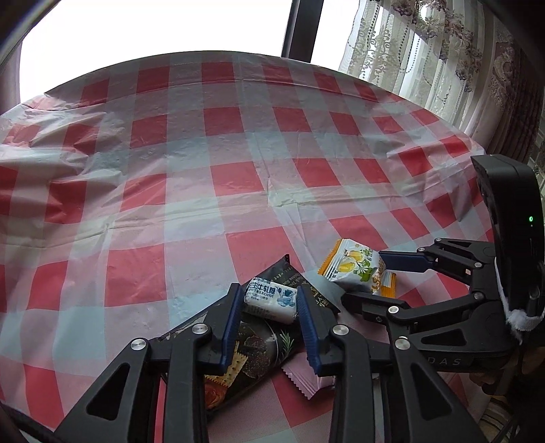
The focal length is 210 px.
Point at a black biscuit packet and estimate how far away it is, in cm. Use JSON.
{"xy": [262, 348], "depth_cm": 11.3}
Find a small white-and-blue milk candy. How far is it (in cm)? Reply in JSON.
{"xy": [271, 300], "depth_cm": 12.0}
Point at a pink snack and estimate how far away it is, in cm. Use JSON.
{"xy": [303, 378], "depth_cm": 10.2}
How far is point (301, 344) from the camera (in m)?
0.121
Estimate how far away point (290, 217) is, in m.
0.216
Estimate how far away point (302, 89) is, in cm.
32.1
